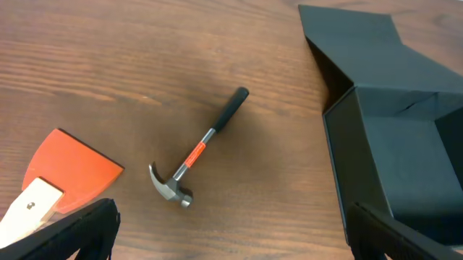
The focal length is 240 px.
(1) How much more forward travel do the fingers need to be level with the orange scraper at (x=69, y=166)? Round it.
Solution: It's 15cm.
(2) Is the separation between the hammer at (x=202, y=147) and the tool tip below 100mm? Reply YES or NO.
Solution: NO.
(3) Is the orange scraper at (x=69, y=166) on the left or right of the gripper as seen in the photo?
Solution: Pretty sure it's left.
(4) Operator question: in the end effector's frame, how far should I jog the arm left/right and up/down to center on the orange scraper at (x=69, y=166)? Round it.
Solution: You'd move 19cm left and 8cm down.
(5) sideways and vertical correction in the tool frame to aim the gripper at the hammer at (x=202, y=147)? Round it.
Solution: Shift 4cm left and 8cm down.
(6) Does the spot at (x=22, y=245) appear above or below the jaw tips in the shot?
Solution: In the shot, the spot at (x=22, y=245) is below the jaw tips.
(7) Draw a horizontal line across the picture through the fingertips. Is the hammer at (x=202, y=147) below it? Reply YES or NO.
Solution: NO.
